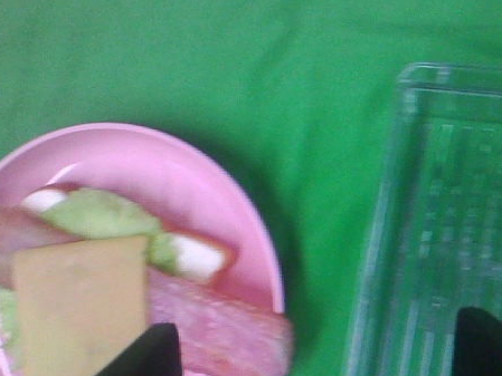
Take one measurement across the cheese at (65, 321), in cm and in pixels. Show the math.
Real size: about 7.4 cm
Edge pixels: (20, 326), (146, 314)
Apparent size = sqrt((146 - 20)^2 + (326 - 314)^2) = 127 px
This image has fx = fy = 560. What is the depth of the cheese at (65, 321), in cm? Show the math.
Distance = focal length * real size / apparent size = 560 * 7.4 / 127 = 32.6 cm
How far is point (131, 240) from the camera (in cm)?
31.0
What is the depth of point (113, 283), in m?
0.309
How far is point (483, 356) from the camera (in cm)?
10.2
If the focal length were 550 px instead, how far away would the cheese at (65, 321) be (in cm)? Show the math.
Distance = focal length * real size / apparent size = 550 * 7.4 / 127 = 32.0 cm
